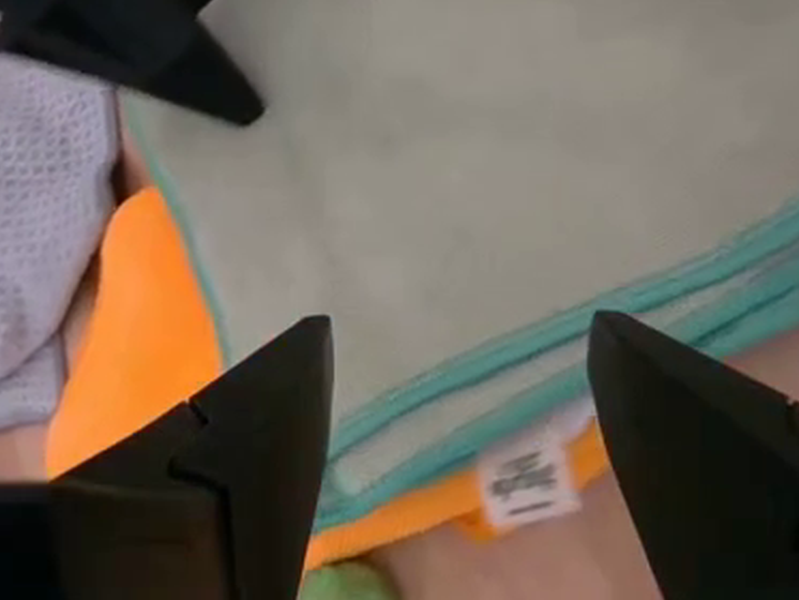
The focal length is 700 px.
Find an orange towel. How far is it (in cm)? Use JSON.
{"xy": [148, 358], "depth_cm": 26.4}
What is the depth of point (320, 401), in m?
0.09
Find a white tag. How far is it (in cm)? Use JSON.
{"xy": [530, 493], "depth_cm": 18.6}
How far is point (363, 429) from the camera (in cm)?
20.9
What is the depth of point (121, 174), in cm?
30.7
